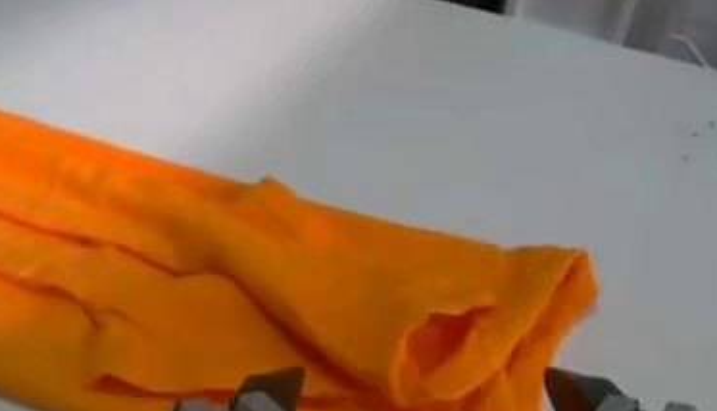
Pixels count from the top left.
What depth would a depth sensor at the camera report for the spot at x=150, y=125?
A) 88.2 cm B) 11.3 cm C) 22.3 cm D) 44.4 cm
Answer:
D
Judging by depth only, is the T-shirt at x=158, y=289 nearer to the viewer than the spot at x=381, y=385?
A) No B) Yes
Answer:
A
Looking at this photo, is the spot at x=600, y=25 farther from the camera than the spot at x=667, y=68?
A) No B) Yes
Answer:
B
